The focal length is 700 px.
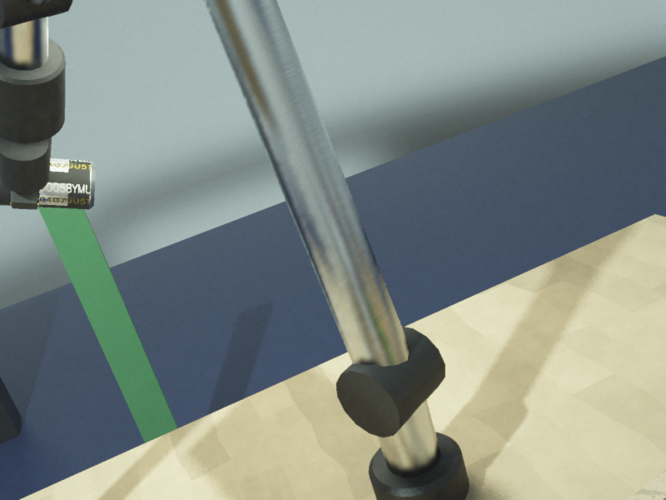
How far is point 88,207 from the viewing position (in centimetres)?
76.3

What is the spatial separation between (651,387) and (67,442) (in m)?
2.388

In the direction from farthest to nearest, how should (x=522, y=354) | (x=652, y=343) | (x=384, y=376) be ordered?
1. (x=522, y=354)
2. (x=652, y=343)
3. (x=384, y=376)

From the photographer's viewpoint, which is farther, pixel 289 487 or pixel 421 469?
pixel 289 487

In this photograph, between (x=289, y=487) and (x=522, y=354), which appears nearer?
(x=289, y=487)

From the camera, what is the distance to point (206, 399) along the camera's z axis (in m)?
2.557

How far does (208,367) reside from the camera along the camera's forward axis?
277.8cm

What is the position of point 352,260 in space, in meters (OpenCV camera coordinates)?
(0.013, 0.007, 0.466)

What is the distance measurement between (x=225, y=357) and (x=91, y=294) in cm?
114.2

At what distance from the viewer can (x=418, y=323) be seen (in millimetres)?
801

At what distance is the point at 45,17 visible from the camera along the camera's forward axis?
575mm

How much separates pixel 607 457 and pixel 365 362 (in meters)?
0.207

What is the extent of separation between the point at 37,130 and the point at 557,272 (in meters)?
0.582

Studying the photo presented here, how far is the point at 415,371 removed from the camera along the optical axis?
19.37 inches

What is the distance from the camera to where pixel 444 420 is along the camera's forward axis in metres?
0.627

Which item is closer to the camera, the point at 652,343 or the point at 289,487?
the point at 289,487

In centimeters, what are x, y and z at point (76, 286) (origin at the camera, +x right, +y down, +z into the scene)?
(-63.3, 8.9, 172.2)

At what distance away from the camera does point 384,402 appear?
1.575 ft

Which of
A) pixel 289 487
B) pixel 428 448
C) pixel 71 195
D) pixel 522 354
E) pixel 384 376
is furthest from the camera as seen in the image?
pixel 71 195

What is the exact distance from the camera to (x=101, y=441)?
8.173 ft

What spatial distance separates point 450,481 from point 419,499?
2.6 centimetres

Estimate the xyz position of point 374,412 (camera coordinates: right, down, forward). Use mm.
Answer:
(29, 114, 492)

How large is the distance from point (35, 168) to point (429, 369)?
419 millimetres
